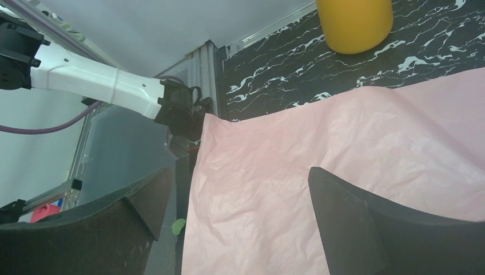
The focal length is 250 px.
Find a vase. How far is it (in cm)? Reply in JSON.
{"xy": [354, 17], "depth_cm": 40.2}
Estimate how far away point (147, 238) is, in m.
0.111
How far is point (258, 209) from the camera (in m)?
0.425
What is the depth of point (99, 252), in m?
0.074
